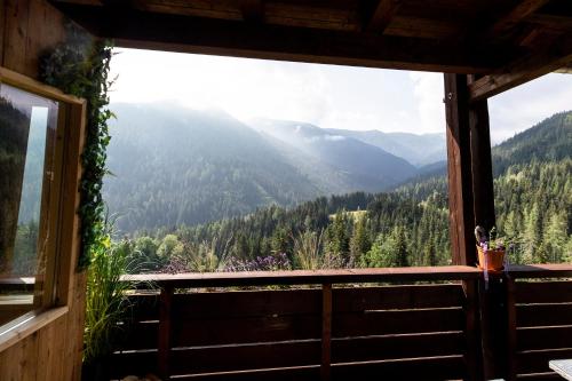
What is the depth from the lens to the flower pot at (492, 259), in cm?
227.9
